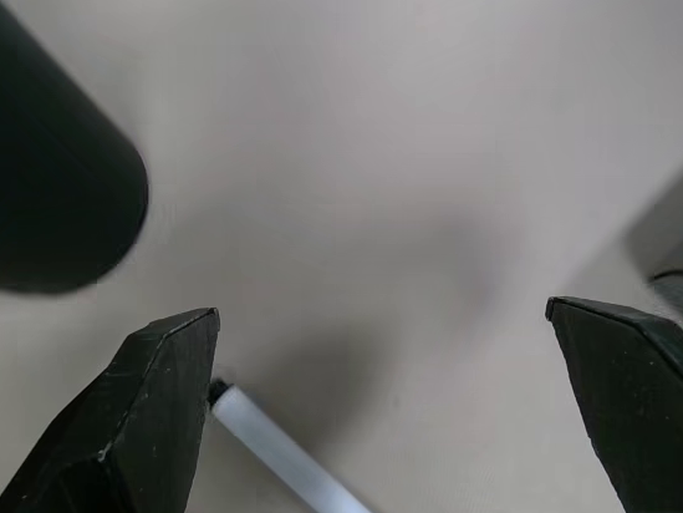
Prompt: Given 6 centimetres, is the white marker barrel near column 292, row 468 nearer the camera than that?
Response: No

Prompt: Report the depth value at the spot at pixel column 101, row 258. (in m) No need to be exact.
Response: Approx. 0.15 metres

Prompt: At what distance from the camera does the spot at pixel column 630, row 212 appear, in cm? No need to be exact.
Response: Approx. 15 centimetres

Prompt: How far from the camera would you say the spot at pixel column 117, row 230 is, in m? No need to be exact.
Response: Approx. 0.15 metres

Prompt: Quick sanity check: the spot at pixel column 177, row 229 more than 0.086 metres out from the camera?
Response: Yes

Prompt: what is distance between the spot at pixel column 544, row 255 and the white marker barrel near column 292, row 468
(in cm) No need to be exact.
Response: Approx. 9 centimetres

